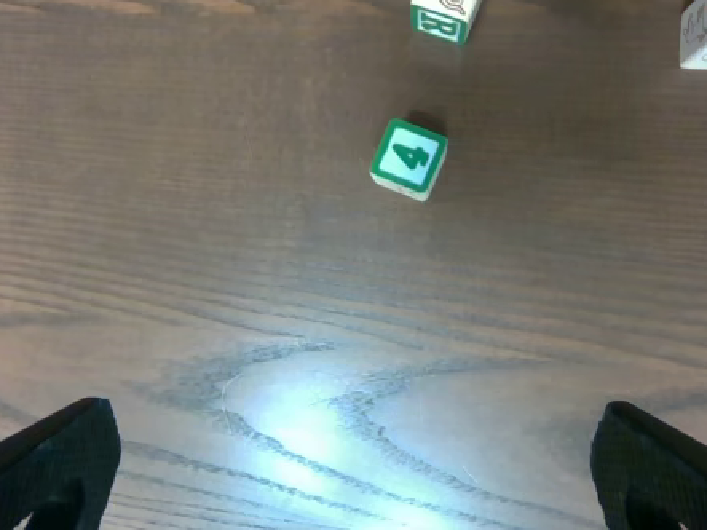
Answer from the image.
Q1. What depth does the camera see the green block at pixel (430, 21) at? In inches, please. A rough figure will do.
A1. Estimated at 10 in.

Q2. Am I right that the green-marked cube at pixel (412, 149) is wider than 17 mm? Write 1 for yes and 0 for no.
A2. 1

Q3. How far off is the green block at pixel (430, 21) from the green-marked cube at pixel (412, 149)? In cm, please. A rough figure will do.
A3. Somewhere around 7 cm.

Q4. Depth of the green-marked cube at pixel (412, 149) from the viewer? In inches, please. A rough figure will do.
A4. Depth: 10 in.

